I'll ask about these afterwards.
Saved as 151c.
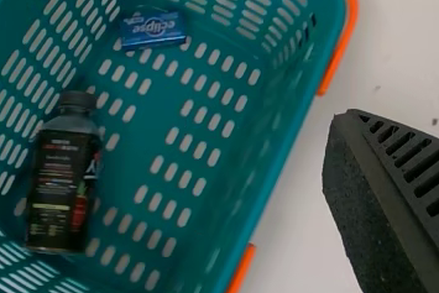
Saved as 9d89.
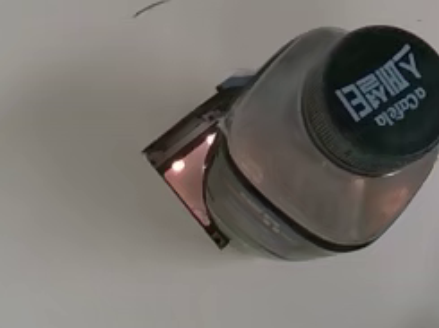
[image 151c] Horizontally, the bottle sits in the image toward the left.
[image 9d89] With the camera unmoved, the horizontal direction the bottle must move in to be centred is left.
